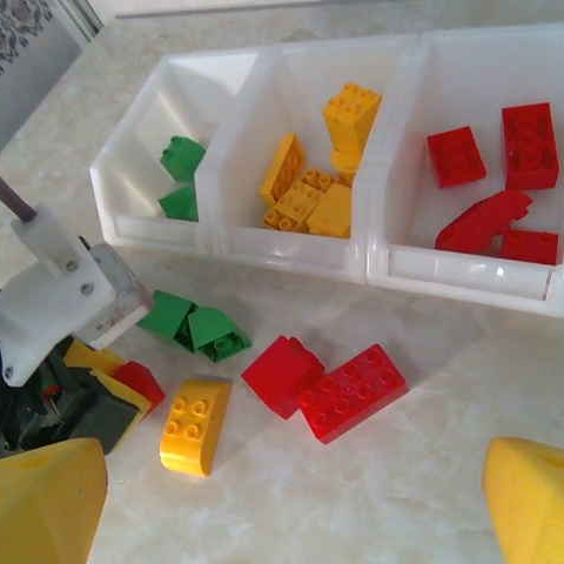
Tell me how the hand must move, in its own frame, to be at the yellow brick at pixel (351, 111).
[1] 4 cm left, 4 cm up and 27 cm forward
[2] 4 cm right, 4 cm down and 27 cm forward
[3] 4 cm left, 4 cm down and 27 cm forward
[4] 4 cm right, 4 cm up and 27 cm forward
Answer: [4]
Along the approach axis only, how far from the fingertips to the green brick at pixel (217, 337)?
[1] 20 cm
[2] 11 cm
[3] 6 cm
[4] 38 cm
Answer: [1]
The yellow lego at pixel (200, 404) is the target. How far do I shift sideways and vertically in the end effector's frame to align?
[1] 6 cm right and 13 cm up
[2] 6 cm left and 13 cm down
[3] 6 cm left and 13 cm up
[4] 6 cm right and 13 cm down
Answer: [2]
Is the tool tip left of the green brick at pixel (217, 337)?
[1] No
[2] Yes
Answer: [1]
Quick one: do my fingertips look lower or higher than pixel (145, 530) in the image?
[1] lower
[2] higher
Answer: [2]
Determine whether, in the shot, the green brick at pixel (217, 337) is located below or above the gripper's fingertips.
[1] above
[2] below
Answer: [1]
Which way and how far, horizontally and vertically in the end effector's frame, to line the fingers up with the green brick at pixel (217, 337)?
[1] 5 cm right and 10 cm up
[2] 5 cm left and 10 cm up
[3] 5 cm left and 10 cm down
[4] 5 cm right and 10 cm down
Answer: [3]
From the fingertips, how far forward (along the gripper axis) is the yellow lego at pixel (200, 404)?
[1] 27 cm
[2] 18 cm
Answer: [2]
